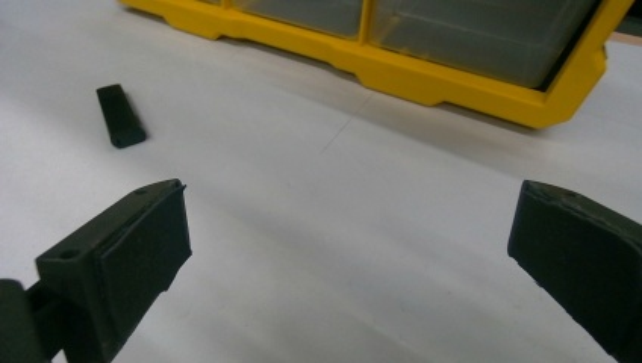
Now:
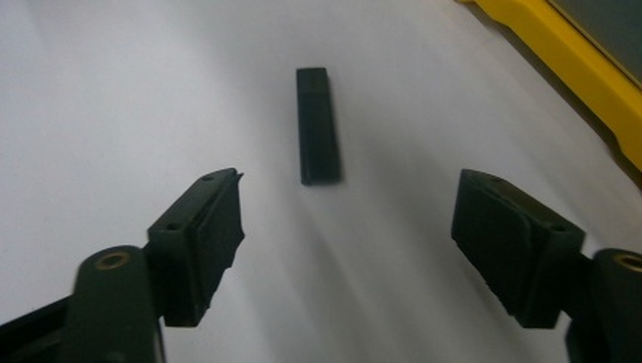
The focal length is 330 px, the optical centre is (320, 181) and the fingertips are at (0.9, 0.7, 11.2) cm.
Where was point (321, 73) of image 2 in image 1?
[116, 87]
